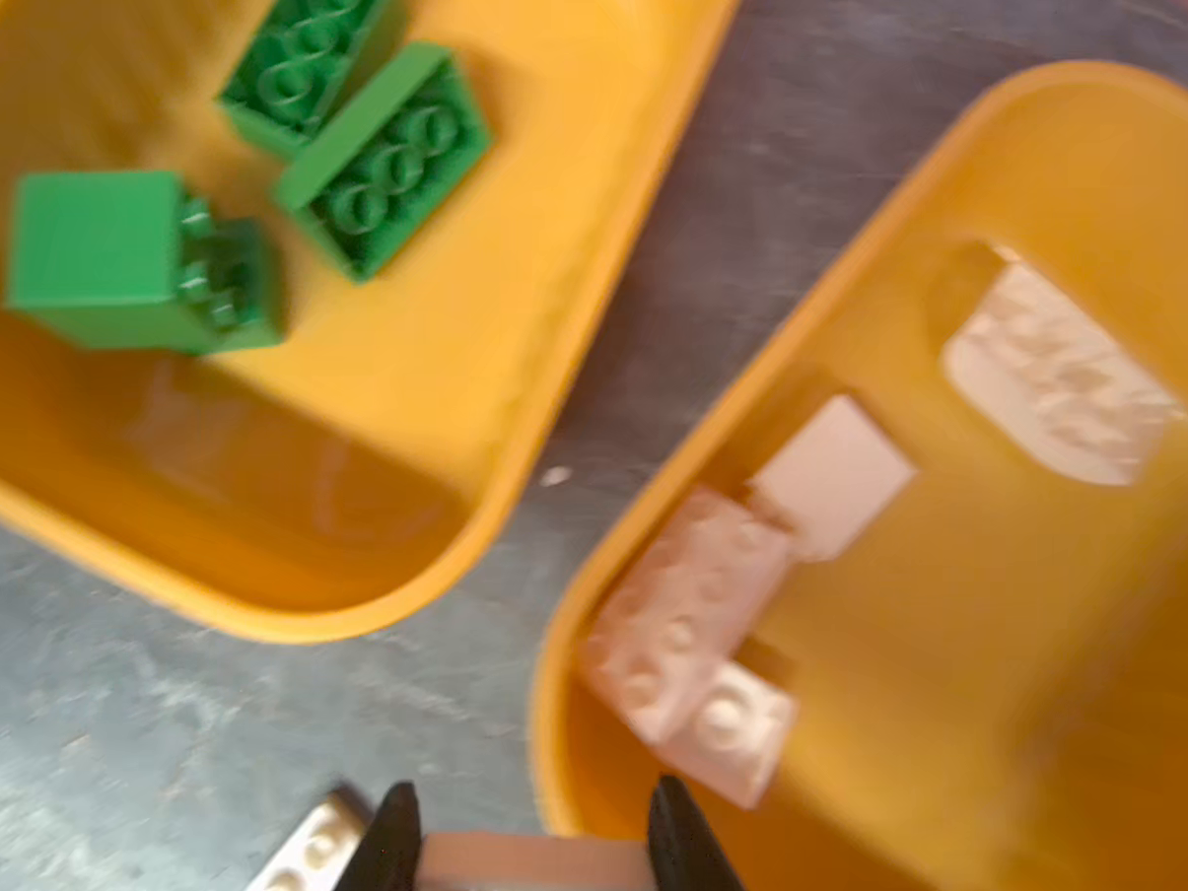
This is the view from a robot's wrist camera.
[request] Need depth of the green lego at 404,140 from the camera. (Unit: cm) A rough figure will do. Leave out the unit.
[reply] 20
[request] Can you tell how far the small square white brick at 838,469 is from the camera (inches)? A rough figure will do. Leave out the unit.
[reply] 8
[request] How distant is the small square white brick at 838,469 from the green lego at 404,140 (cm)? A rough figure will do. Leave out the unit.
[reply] 16
